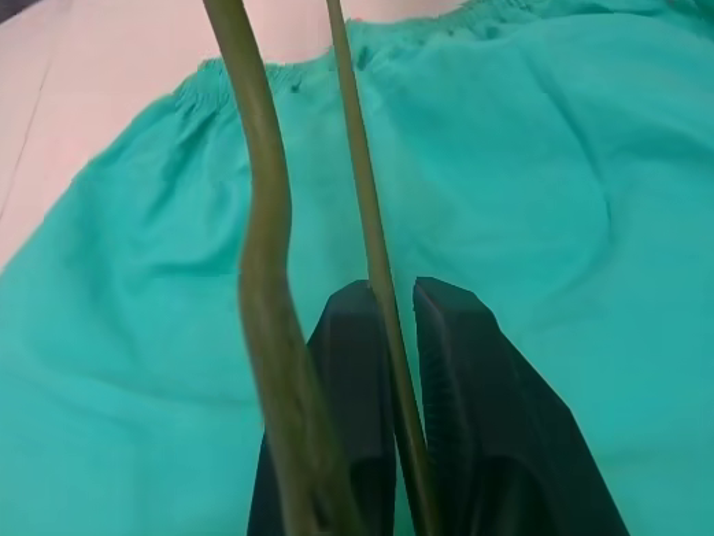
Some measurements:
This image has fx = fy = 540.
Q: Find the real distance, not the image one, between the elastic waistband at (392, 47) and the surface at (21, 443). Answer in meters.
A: 0.221
